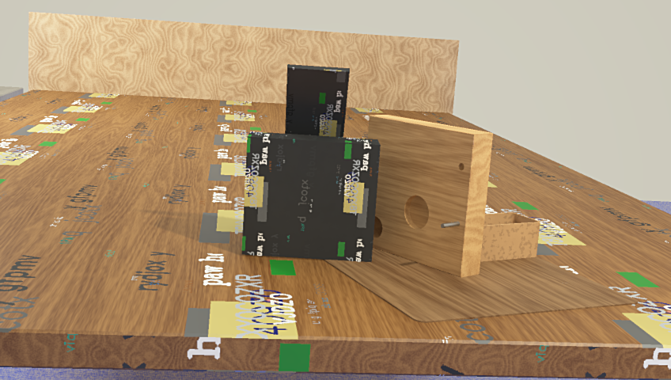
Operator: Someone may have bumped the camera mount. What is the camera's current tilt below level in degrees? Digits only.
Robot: 11
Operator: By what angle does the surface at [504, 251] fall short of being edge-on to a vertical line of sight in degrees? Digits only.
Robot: 0
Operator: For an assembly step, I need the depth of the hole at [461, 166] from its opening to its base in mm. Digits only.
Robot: 4
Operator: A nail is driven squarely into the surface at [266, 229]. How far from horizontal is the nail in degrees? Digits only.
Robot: 0
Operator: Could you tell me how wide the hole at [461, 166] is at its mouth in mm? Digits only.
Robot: 7
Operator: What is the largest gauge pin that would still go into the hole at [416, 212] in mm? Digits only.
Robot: 33
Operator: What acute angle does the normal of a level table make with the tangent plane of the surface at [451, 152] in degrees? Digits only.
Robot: 0
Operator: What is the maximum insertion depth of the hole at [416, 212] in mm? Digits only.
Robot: 7
